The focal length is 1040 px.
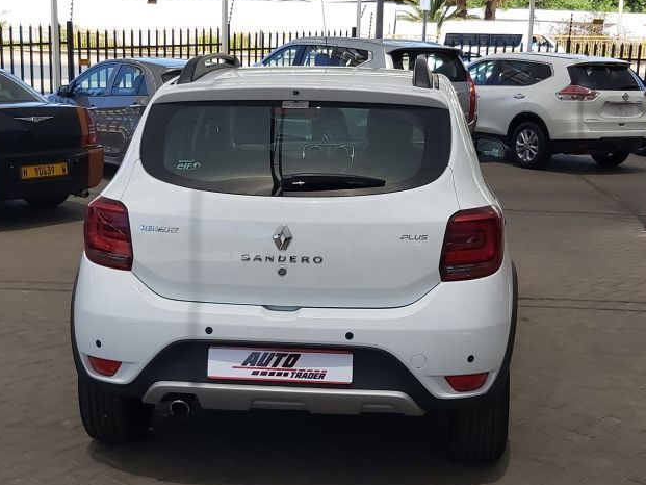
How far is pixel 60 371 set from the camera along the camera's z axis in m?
5.69

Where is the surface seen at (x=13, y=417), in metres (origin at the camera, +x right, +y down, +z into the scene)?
(-1.51, 0.85, 5.00)

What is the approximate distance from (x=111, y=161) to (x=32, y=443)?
27.7ft

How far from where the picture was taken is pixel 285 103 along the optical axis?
4206mm

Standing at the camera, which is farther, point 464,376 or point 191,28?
point 191,28

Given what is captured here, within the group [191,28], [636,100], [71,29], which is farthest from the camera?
[191,28]

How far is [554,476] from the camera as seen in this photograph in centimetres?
447

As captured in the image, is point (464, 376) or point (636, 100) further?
point (636, 100)

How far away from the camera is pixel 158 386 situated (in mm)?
4035

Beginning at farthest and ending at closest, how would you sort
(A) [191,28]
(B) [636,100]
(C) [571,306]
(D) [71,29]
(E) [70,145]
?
1. (A) [191,28]
2. (D) [71,29]
3. (B) [636,100]
4. (E) [70,145]
5. (C) [571,306]

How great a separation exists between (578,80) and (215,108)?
37.3 feet

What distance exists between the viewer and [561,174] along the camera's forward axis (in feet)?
48.3

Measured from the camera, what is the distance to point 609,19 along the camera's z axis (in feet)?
225

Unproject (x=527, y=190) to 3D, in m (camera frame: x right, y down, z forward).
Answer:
(2.57, -0.65, 13.09)

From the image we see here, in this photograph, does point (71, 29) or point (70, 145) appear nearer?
point (70, 145)

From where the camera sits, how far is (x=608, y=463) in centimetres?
462

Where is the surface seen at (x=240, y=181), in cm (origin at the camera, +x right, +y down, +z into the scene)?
(-33, -24, 411)

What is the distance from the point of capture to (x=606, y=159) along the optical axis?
1567cm

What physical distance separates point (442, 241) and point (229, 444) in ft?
4.90

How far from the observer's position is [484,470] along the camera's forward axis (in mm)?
4507

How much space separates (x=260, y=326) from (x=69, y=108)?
664 centimetres

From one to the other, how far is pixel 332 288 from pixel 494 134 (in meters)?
12.2

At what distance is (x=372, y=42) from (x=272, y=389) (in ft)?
34.3
